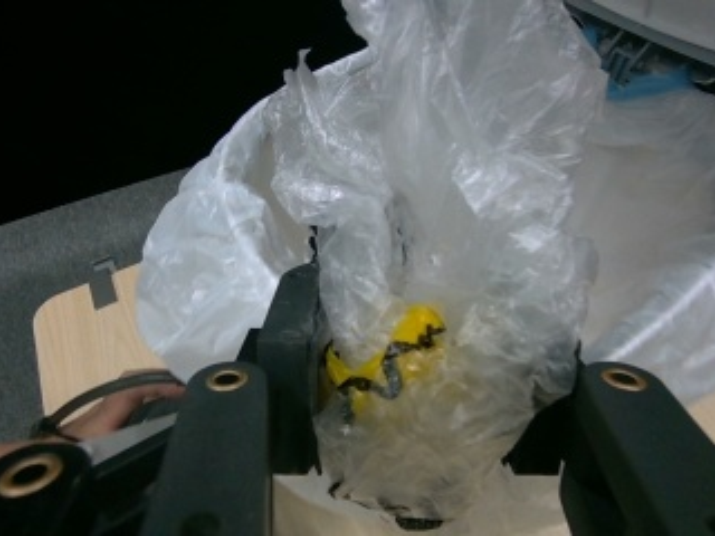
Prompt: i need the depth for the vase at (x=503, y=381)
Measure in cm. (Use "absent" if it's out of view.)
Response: absent

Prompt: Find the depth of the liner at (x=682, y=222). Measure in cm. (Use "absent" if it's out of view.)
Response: 22.1

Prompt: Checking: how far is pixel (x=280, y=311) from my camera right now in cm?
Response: 8.3

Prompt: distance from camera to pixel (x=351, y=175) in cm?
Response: 8.8

